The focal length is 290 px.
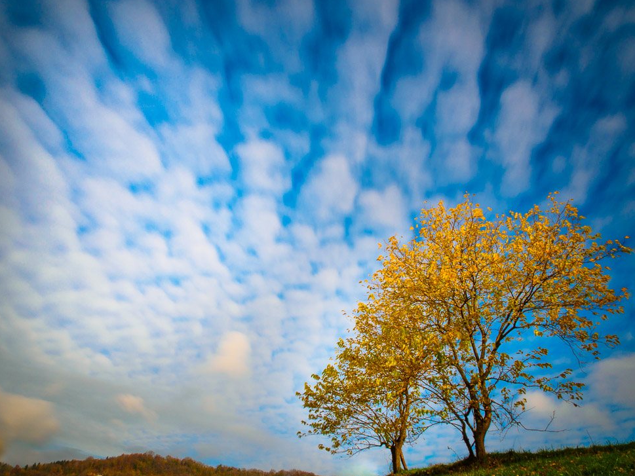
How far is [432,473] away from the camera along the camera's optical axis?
1705cm

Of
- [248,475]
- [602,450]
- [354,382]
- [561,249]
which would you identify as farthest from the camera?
[248,475]

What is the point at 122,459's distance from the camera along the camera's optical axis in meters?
55.1

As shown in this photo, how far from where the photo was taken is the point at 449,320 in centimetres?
1642

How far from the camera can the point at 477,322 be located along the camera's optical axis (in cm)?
1581

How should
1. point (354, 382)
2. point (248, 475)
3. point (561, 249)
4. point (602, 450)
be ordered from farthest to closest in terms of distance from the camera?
point (248, 475)
point (354, 382)
point (561, 249)
point (602, 450)

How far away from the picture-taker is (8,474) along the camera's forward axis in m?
27.1

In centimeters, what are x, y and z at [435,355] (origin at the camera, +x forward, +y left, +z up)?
(1553, -640, -641)

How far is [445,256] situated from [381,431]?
529 inches

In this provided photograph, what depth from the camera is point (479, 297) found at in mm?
16146

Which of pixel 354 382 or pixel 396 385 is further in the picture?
pixel 354 382

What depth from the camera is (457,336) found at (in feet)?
50.3

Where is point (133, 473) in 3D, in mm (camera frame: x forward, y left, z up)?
(50798, 33067, -42606)

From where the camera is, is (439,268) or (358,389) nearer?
(439,268)

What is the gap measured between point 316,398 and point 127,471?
53942 millimetres

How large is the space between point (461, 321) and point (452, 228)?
5.40m

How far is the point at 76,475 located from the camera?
41816mm

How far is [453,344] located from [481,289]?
349cm

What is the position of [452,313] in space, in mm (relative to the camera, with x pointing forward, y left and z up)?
(16609, -7822, -4452)

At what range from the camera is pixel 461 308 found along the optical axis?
1606 cm

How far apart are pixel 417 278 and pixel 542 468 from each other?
8.75 meters

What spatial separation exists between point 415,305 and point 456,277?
9.65 ft

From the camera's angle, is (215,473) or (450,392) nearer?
(450,392)
